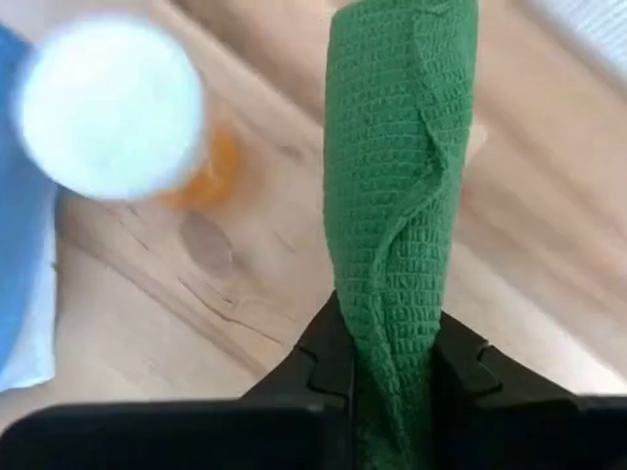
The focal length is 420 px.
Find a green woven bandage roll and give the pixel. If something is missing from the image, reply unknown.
(396, 196)
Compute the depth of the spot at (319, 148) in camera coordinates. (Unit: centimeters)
approximately 17.3 centimetres
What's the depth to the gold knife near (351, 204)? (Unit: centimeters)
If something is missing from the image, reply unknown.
unknown
